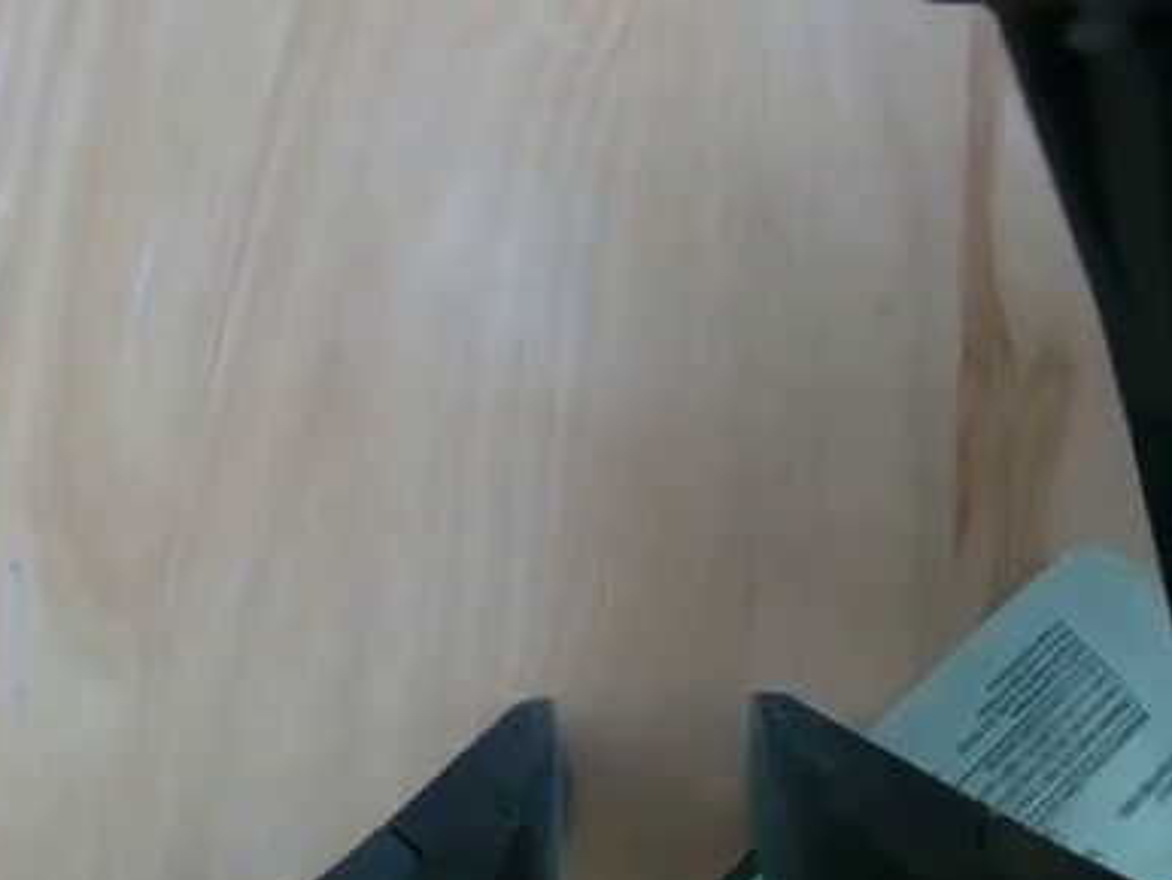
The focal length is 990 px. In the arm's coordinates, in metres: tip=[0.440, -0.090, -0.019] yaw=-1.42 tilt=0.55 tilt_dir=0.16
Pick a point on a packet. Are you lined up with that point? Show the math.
Packet: pixel (1064, 738)
Going straight down, the gripper lands at: (642, 728)
Gap right in the picture ≈ 0.045 m
Gap up in the picture ≈ -0.002 m
Picture right, in the arm's axes = (cos(yaw), sin(yaw)) = (cos(-1.42), sin(-1.42)) = (0.150, -0.989)
Picture up, in the arm's axes = (-sin(yaw), cos(yaw)) = (0.989, 0.150)
Move = gap right × picture right + gap up × picture up = 0.045 × (0.150, -0.989) + (-0.002) × (0.989, 0.150) = (0.005, -0.045) m
New position = tip + move = (0.440, -0.090) + (0.005, -0.045) = (0.445, -0.135) m
Length of the move = √(0.005² + (-0.045)²) = 0.045 m
Lined up (within 0.02 m)? 0.045 ≥ 0.02, so no
